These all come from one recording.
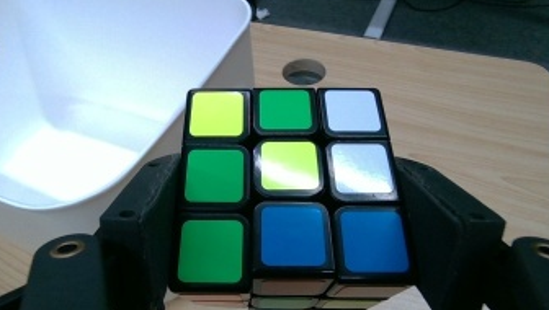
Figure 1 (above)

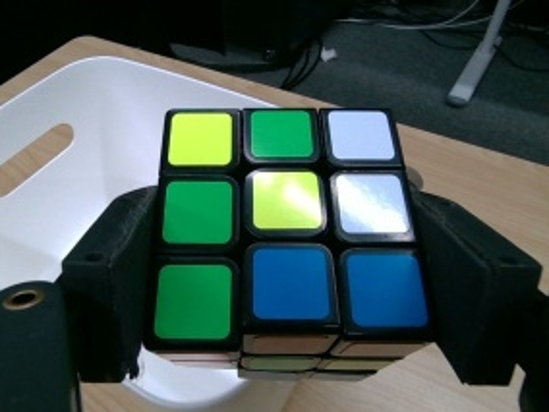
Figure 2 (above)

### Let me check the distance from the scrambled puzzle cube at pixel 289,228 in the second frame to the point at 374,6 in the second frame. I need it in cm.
211.4cm.

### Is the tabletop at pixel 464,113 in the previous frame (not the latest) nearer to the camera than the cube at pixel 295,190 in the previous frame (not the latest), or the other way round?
The cube.

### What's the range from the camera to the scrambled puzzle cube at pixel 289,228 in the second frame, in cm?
8.9cm.

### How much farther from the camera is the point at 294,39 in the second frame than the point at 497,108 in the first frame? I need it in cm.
124.0cm.

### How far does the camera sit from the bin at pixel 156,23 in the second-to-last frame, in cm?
27.6cm.

